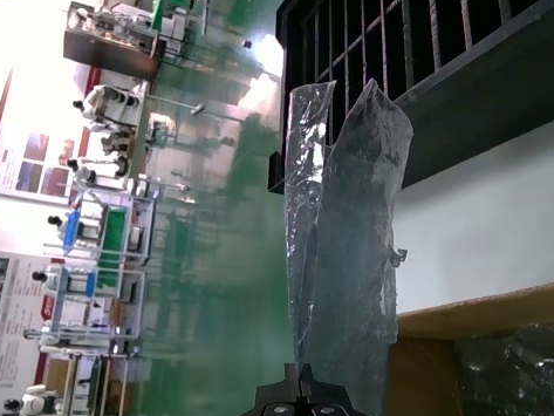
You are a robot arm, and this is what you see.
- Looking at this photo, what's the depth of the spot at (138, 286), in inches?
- Approximately 247.9in
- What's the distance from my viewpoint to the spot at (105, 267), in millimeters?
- Approximately 6187mm
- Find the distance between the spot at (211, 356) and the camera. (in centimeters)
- Approximately 361.6cm
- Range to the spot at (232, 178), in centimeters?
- Approximately 390.5cm
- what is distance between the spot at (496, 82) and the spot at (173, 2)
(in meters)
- Approximately 5.739m
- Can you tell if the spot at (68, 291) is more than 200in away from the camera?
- Yes
